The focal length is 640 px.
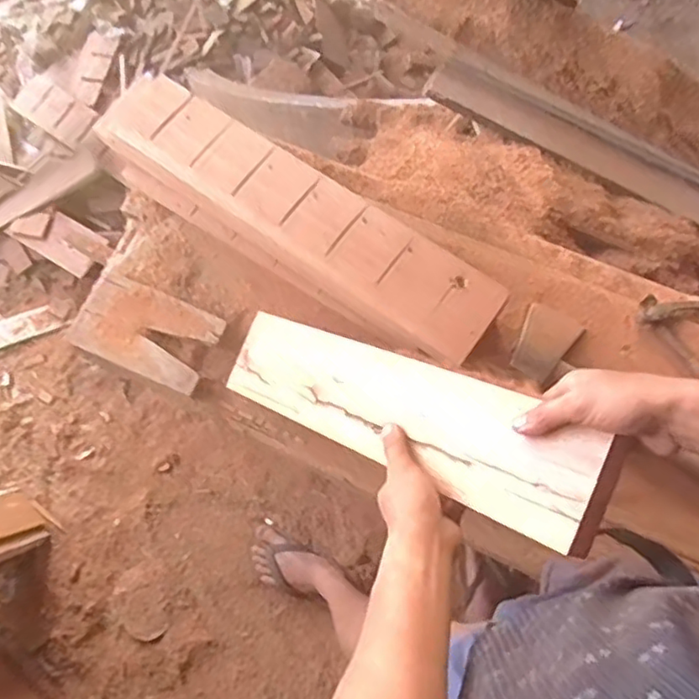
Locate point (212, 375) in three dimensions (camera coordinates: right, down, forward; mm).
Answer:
(-189, 36, 886)

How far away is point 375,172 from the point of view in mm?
1007

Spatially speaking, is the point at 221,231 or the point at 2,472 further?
the point at 2,472

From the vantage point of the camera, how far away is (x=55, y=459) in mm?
1484

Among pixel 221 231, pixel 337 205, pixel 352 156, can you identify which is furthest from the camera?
pixel 352 156

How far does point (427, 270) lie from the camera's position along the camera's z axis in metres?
0.773

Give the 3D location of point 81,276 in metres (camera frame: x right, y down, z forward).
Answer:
(-0.650, -0.177, 1.553)

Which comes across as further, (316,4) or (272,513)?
(316,4)

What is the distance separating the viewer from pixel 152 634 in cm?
137.7

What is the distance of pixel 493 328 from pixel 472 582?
75.4 centimetres

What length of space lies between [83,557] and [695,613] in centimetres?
135.7

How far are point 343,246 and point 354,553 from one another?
33.19 inches

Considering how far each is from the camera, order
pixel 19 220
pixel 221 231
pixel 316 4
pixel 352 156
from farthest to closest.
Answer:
pixel 316 4 → pixel 19 220 → pixel 352 156 → pixel 221 231

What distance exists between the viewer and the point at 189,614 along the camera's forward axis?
54.53 inches

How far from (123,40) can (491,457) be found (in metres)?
1.607

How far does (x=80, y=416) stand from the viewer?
59.69 inches

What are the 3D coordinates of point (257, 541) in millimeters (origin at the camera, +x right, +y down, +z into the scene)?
(-202, 421, 1401)

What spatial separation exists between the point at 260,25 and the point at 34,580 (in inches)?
58.45

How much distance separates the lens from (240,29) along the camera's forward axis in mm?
1717

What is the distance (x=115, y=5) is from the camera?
1736mm

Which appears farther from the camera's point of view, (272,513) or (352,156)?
(272,513)

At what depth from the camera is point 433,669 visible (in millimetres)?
439

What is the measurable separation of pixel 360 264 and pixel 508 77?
1.680ft
